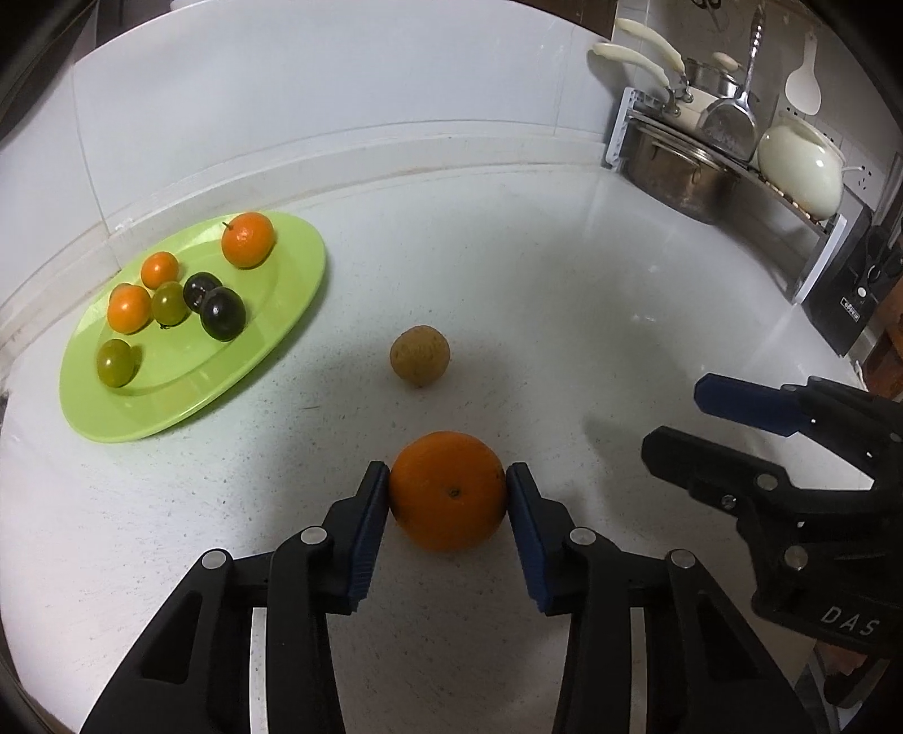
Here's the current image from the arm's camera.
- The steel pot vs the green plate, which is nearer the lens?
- Checking the steel pot against the green plate, the one with less depth is the green plate.
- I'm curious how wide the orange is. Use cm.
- The width of the orange is 3.7 cm.
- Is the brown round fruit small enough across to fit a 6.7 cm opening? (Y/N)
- Y
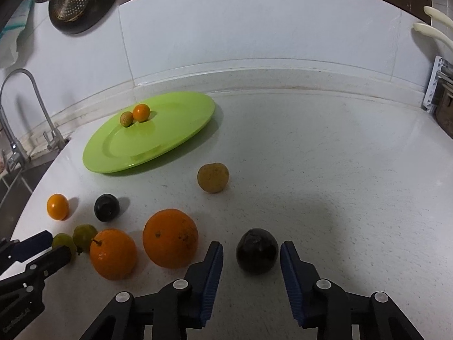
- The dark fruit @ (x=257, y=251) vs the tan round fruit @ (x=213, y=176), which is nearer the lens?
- Checking the dark fruit @ (x=257, y=251) against the tan round fruit @ (x=213, y=176), the one with less depth is the dark fruit.
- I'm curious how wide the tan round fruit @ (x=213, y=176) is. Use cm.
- The width of the tan round fruit @ (x=213, y=176) is 2.8 cm.
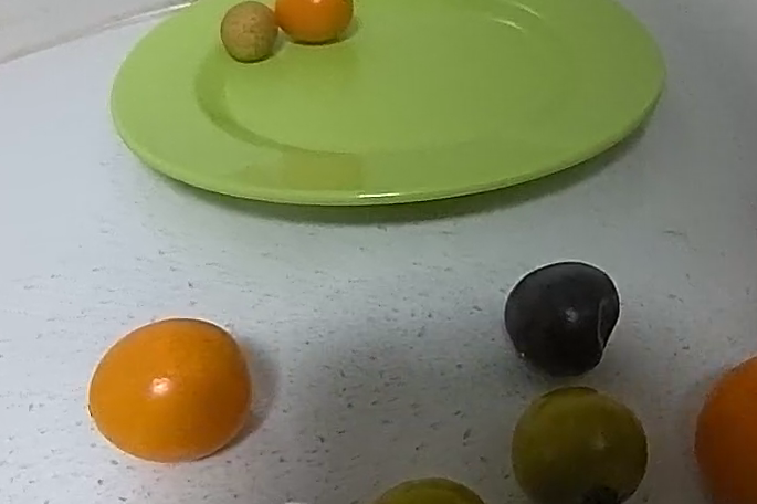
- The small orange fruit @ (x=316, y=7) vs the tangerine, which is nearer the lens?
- Checking the small orange fruit @ (x=316, y=7) against the tangerine, the one with less depth is the tangerine.
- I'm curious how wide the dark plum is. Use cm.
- The width of the dark plum is 2.6 cm.
